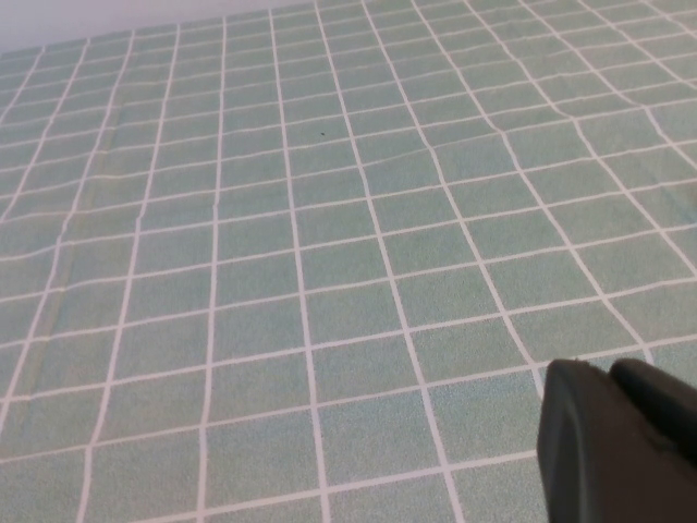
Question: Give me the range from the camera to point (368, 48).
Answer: 22.8 in

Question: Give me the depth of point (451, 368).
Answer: 11.6 in

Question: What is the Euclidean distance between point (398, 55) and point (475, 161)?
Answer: 7.3 in

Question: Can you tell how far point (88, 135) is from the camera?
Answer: 20.2 in

